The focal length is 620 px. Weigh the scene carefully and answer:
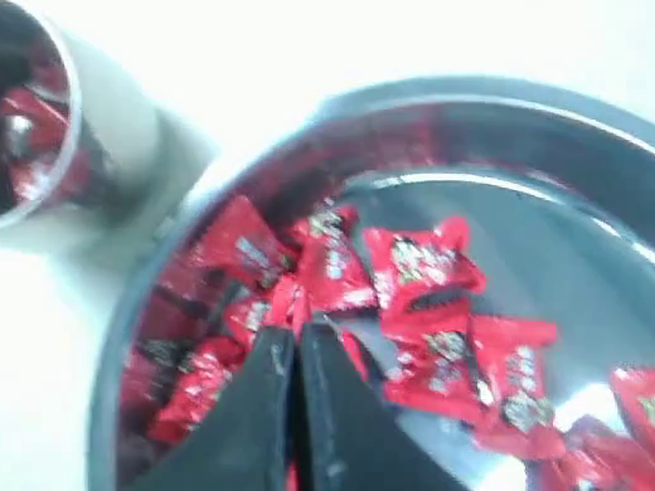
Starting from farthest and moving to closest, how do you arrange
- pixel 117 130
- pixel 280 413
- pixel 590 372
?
1. pixel 590 372
2. pixel 117 130
3. pixel 280 413

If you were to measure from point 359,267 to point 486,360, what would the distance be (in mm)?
52

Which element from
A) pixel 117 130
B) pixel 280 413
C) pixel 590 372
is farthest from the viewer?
pixel 590 372

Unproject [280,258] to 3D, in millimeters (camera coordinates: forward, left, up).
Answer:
(216, 16, -5)

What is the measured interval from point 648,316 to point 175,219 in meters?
0.159

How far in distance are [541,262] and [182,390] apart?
131 mm

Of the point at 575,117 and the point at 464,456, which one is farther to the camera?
the point at 464,456

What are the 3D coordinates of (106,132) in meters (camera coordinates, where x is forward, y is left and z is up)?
(0.175, 0.063, 0.032)

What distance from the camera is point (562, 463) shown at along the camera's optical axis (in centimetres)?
21.2

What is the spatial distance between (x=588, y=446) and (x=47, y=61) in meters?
0.211

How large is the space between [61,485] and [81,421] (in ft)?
0.079

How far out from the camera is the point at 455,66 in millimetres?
226

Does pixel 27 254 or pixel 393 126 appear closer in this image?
pixel 393 126

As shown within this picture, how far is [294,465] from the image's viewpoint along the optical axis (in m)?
0.106

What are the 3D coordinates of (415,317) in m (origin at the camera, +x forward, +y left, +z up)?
(0.217, -0.030, -0.025)

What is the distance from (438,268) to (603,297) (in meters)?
0.056

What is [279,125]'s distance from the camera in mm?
195

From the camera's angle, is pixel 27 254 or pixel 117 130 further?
pixel 27 254

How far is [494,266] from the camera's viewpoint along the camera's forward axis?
8.68 inches

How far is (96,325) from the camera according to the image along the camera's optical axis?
235mm

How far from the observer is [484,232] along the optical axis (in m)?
0.221

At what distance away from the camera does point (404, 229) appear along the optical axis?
223mm

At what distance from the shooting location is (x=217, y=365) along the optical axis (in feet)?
0.694
